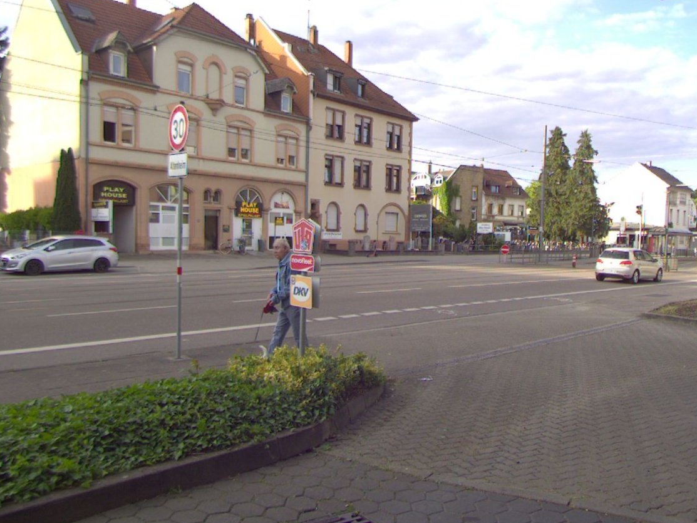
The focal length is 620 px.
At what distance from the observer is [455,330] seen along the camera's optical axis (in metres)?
11.3

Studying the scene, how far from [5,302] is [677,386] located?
13000mm

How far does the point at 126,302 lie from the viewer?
560 inches

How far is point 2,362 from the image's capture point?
27.7ft

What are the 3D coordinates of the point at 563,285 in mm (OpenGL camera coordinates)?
(7812, -818, -21872)

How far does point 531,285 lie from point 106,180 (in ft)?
80.3

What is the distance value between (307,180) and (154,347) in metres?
36.1

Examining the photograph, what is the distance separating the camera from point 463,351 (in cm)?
940

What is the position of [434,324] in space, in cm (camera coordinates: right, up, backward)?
(173, -121, -1220)

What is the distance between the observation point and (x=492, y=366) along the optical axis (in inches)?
323

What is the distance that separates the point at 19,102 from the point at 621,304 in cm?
3669

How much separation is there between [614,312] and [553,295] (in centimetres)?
453

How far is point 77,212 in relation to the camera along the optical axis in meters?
33.2

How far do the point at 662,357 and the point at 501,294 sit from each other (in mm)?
9893

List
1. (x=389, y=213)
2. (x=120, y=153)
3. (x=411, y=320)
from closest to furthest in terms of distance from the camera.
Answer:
(x=411, y=320)
(x=120, y=153)
(x=389, y=213)

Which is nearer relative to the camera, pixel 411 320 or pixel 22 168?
pixel 411 320

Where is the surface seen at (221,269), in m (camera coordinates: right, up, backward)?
(-5.25, -0.33, -26.00)

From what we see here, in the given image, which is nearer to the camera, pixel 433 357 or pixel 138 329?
pixel 433 357

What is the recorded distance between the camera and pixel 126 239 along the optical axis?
3668 centimetres

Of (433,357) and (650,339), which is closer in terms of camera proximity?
(433,357)

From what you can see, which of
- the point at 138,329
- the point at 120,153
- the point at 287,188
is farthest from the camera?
the point at 287,188

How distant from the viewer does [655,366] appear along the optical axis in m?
7.88

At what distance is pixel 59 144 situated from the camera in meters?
32.8
